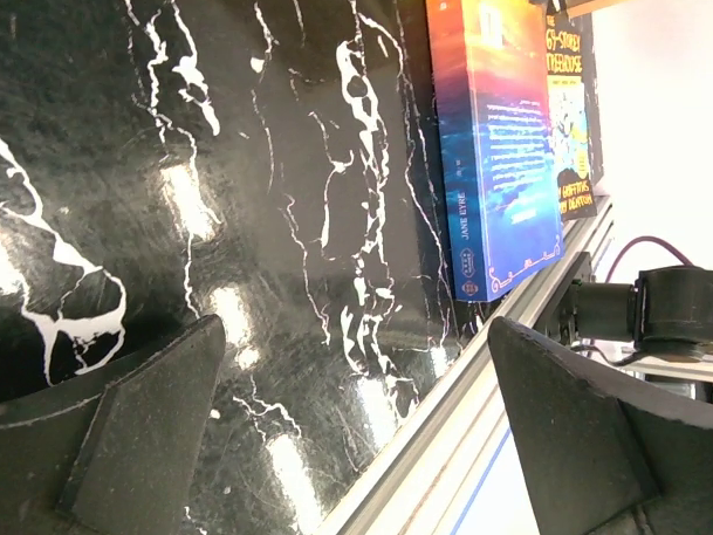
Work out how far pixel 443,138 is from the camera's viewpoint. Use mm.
287mm.
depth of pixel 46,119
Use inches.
That's 4.9in.
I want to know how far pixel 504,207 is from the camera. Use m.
The camera is 0.305m from pixel 504,207.
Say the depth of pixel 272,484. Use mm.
Depth: 185mm.
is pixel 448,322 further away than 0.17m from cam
Yes
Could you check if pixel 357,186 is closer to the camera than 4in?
No
